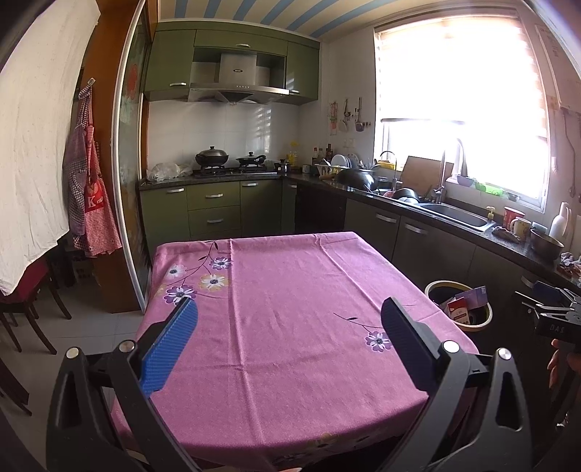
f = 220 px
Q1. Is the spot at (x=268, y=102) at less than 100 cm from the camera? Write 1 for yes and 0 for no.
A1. 0

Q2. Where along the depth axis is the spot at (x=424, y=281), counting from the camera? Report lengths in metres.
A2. 0.876 m, roughly.

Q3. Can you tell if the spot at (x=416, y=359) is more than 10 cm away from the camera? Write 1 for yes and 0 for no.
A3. 0

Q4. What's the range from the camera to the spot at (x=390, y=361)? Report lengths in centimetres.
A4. 28.0 cm from the camera.

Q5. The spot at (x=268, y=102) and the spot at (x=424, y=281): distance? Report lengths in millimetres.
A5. I get 2282 mm.

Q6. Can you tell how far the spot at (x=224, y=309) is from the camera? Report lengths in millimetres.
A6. It's roughly 395 mm from the lens.

